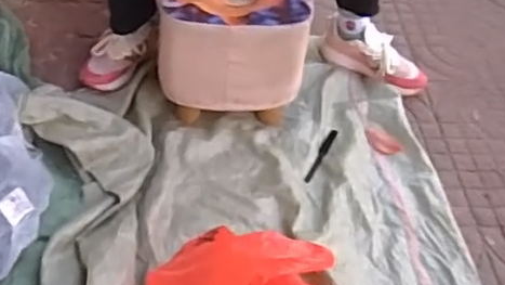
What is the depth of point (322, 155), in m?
1.202
